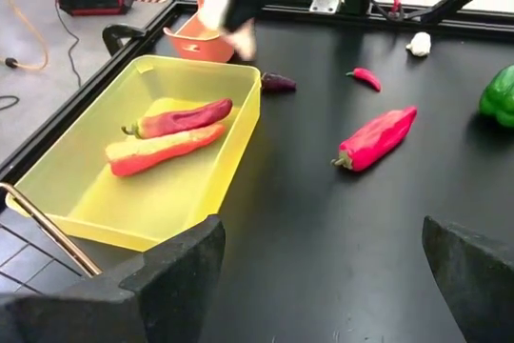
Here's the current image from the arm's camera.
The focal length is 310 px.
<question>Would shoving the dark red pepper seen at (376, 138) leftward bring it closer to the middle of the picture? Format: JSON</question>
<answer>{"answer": "yes"}</answer>
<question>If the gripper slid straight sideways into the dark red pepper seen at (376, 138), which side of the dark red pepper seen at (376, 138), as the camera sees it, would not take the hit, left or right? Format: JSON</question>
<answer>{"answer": "right"}</answer>
